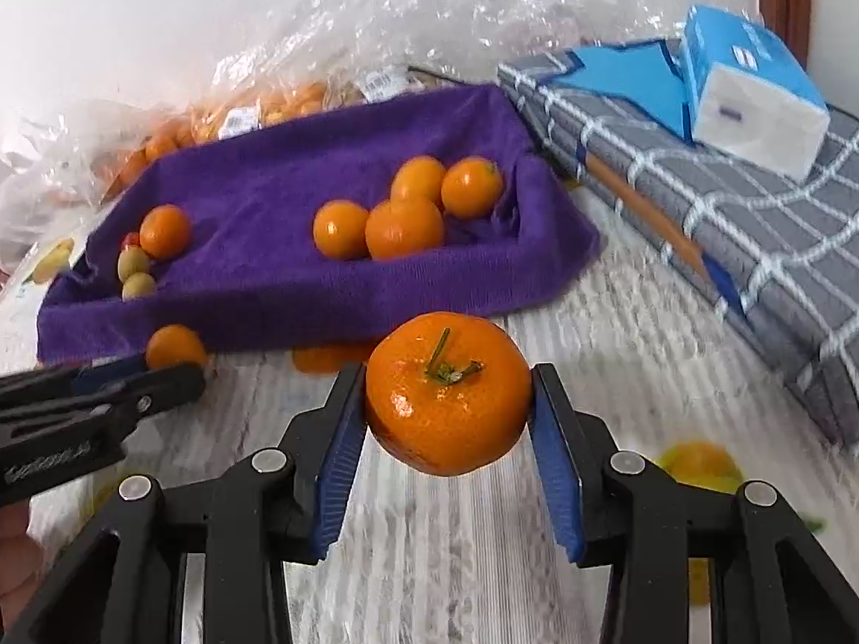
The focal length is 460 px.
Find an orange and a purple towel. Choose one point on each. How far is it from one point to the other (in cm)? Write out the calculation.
Orange: pixel (445, 382), depth ≈ 10.1 cm
Purple towel: pixel (251, 284), depth ≈ 20.1 cm
Difference across the image ≈ 9.3 cm
Depth difference = 20.1 - 10.1 = 10.0 cm
Distance = √(difference across the image² + depth difference²) = √(9.3² + 10.0²) = 13.7 cm
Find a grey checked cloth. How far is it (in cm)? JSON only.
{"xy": [842, 273], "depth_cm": 16.0}
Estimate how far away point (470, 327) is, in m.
0.113
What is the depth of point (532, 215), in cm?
21.1
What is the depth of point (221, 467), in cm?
17.0
